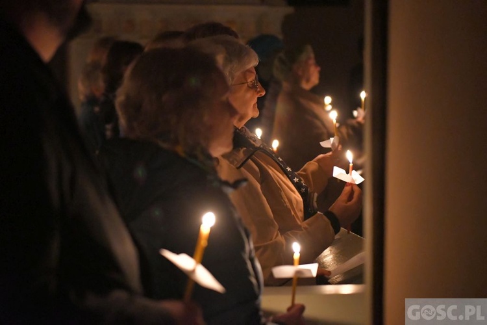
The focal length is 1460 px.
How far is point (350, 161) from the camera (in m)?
3.717
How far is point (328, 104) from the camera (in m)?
3.703
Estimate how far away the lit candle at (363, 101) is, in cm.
370.6
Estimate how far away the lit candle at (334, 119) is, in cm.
371.0
